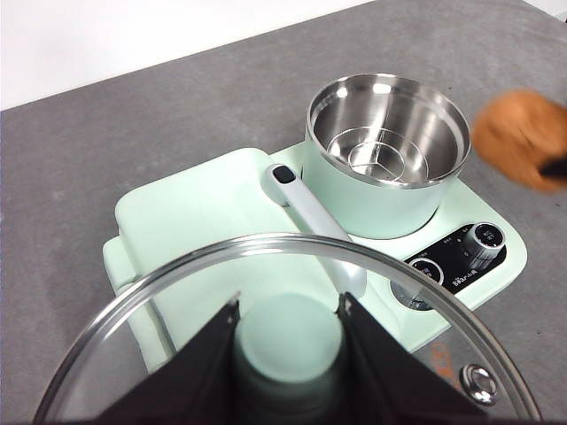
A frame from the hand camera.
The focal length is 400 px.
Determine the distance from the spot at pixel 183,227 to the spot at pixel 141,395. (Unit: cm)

About 30.4 cm

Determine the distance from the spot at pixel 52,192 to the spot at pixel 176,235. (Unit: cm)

About 23.3 cm

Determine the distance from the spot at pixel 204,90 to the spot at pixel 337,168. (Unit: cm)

About 35.8 cm

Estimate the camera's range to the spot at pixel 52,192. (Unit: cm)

About 49.4 cm

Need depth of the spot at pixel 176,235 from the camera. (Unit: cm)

About 36.3 cm

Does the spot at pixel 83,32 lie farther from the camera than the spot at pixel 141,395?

Yes

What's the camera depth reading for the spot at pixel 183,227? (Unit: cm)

About 36.9 cm

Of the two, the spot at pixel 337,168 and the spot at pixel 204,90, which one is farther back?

The spot at pixel 204,90

